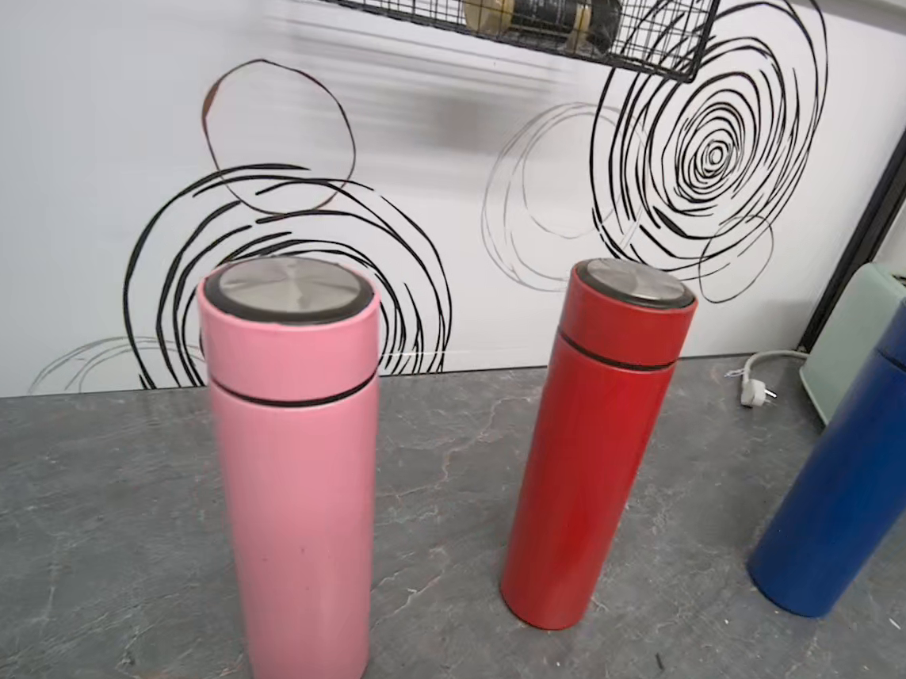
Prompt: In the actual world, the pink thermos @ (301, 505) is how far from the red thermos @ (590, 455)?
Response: ~0.146 m

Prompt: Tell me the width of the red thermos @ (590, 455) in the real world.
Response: ~0.061 m

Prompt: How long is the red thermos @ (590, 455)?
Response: ~0.225 m

